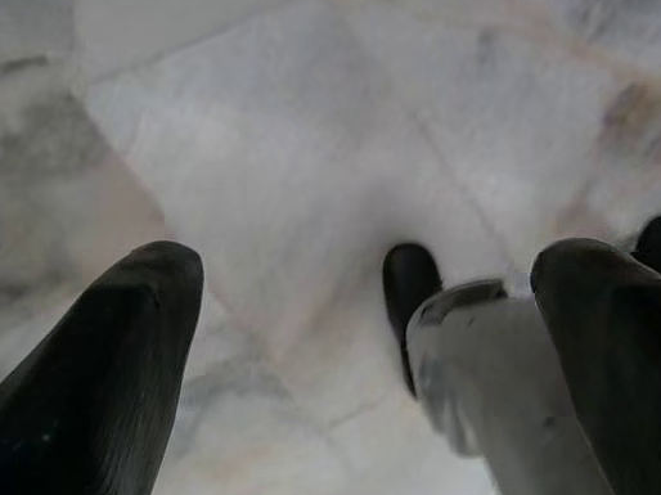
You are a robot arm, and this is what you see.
Q: How far is point (373, 36) to point (416, 244) in mm? Format: JSON
A: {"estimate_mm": 248}
Q: Depth of point (581, 174) from the viewer in mm? Format: JSON
A: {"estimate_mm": 602}
Q: I'd like the distance from the camera to point (569, 127). (in mm) Format: JSON
A: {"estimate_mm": 597}
Q: What distance is point (373, 36) from the camera at in mm? Format: JSON
A: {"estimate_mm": 600}
Q: Compute the depth of point (302, 259) in camera coordinates. (in mm) Format: JSON
A: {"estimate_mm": 635}
Q: What's the depth to point (363, 196) in mm? Format: JSON
A: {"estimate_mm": 621}
Q: Depth to point (416, 244), please. (in mm) Format: JSON
A: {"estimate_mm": 622}
Q: Tell me how far into the scene point (390, 473) sits, measured from the camera. (in mm) Format: JSON
A: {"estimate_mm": 660}
